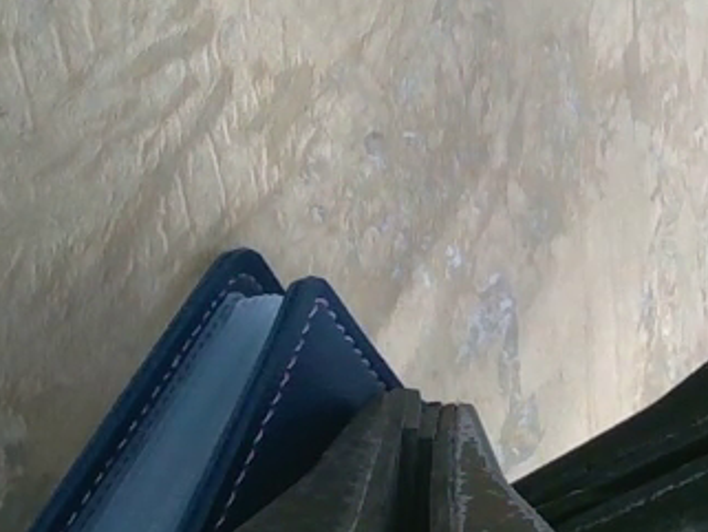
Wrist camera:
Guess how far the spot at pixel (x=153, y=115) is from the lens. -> Its depth is about 14.9 cm.
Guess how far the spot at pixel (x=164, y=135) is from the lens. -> Its depth is about 15.1 cm.
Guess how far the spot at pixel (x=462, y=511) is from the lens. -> Its depth is about 9.4 cm.
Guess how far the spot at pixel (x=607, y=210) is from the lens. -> Its depth is about 30.6 cm.
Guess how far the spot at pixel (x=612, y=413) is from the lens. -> Its depth is about 31.4 cm.
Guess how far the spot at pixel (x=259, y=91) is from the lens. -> Its depth is about 16.8 cm.
